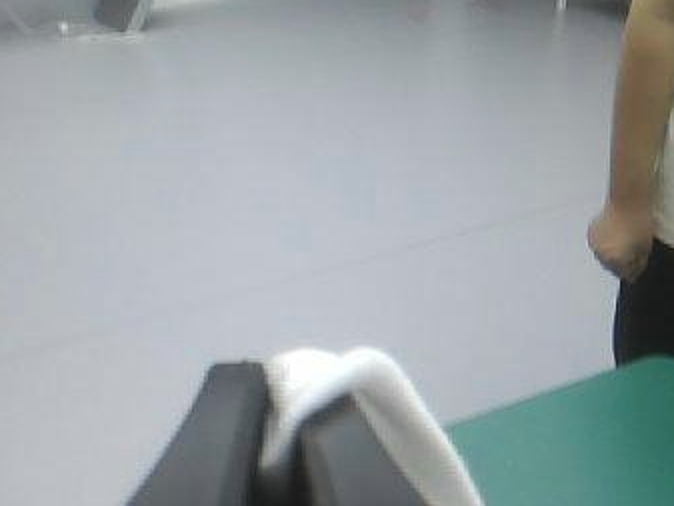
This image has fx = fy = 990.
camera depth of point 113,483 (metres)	1.97
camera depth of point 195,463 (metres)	0.09
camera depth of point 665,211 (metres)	1.16
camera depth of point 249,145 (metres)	3.43
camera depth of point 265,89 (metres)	3.90
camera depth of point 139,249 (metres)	2.79
